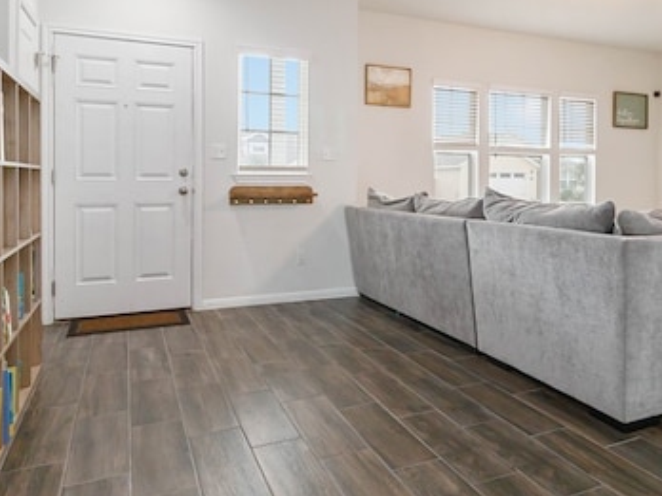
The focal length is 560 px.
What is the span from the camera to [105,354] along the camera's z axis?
3.43 meters

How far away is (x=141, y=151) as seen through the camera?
425cm

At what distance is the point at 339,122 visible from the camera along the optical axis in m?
4.70

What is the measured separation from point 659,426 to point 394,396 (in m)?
1.11

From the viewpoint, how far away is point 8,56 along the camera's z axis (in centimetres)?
320

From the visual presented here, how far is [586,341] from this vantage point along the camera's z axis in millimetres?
2156

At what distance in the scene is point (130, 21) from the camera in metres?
4.15

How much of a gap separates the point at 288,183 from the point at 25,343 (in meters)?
2.22

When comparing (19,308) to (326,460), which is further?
(19,308)

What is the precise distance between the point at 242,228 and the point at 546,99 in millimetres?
3838

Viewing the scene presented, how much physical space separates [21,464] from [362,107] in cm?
404

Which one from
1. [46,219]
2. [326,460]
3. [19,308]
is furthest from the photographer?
[46,219]

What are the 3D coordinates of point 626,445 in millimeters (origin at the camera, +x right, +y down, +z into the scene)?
(1090, 727, 1963)

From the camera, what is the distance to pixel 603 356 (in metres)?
2.08

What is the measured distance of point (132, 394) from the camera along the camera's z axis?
9.15 ft

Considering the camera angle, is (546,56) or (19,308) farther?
(546,56)

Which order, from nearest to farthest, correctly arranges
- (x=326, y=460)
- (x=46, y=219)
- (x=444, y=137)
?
(x=326, y=460), (x=46, y=219), (x=444, y=137)

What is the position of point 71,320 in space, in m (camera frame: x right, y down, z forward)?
(-1.73, 0.48, 4.21)

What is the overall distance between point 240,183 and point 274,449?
106 inches

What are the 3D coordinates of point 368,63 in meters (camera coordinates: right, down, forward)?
(0.38, -1.80, 5.31)

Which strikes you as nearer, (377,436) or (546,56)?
(377,436)

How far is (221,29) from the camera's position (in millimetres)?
4336

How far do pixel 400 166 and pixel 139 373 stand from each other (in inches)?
130
